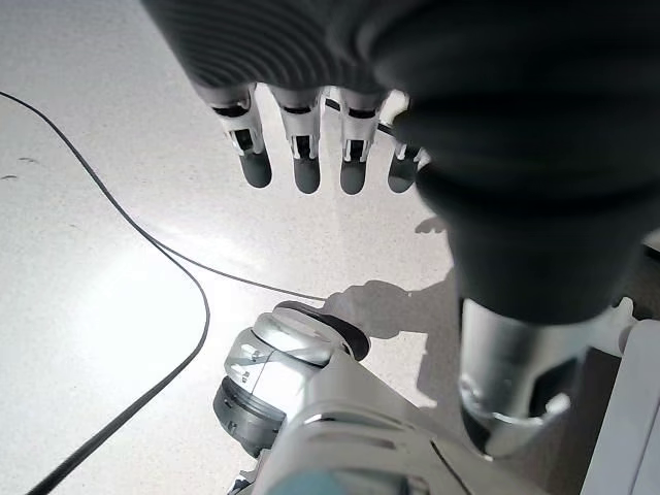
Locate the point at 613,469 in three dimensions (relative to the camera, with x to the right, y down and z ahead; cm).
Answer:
(45.4, 30.6, 49.7)

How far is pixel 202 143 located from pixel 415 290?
0.522m

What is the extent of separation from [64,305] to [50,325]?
4.4 centimetres

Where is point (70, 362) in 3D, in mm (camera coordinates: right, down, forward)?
(-477, 164, 599)

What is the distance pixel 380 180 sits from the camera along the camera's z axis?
670 mm

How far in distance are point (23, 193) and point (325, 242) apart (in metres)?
0.601

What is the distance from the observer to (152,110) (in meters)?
0.638

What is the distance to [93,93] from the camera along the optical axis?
0.639 meters

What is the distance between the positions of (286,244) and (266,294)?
106 millimetres

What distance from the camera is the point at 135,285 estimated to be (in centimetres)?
61.1

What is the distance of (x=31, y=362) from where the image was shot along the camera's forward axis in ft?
1.962

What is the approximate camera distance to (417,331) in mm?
641

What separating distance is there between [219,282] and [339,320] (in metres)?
0.249

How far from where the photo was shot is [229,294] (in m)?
0.618

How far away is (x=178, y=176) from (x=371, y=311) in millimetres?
471

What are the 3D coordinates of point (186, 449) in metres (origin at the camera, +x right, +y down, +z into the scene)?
(-0.255, 0.320, 0.586)

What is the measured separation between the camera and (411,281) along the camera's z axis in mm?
652

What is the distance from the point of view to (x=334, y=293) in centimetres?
63.6
